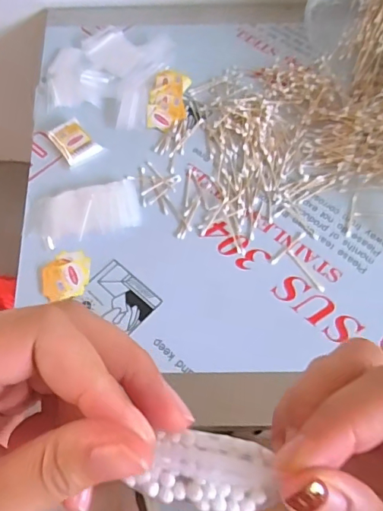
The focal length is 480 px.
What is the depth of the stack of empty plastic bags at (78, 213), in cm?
69.0
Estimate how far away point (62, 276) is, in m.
0.65
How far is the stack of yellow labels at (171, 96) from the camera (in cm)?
79.9
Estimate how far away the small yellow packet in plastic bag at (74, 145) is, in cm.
75.7
